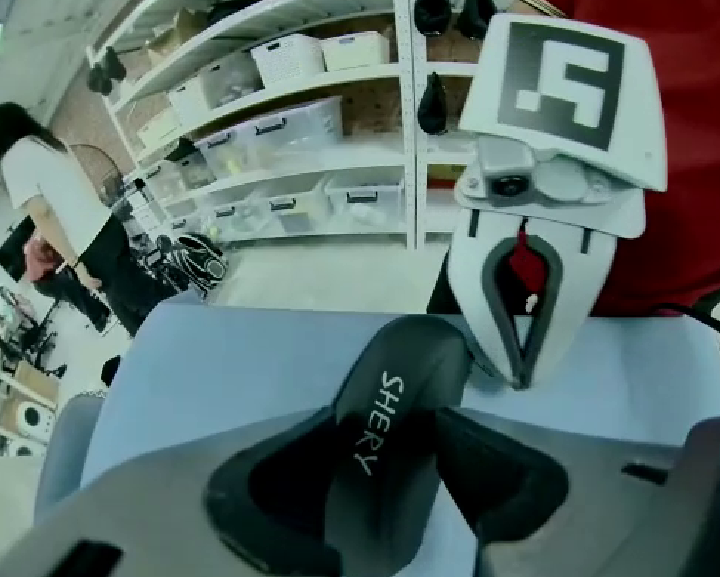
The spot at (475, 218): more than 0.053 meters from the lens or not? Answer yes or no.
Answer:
Yes
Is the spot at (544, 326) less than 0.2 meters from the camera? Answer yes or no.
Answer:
Yes
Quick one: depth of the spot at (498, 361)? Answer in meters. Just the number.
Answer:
0.120
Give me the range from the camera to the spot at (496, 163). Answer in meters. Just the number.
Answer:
0.084
